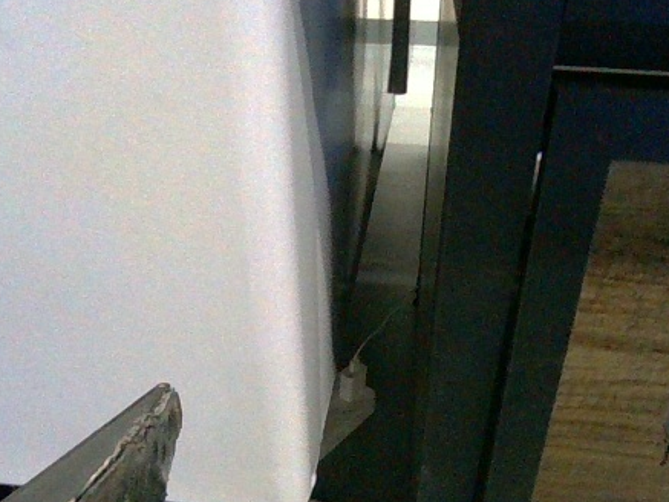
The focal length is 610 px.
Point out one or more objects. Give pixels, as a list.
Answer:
- white plug (351,397)

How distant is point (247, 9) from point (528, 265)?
0.547ft

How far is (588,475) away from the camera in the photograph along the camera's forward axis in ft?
1.20

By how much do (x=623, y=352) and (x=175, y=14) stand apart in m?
0.27

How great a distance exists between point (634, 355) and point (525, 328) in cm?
6.5

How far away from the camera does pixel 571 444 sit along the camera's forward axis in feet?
1.16

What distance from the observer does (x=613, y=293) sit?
0.967 feet

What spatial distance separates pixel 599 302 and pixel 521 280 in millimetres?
44

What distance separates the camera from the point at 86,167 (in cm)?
27.0

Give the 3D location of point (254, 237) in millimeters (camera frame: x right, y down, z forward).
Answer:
(-36, -6, 279)

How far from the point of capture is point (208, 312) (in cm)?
30.2

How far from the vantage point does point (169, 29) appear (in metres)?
0.24

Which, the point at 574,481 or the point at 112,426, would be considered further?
the point at 574,481

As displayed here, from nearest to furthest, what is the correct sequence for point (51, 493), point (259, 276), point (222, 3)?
1. point (51, 493)
2. point (222, 3)
3. point (259, 276)

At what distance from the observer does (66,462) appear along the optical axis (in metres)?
0.08

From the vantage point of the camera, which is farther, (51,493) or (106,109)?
(106,109)

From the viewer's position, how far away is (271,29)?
0.781 ft

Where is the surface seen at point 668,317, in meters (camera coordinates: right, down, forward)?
(0.170, 0.034, 0.300)
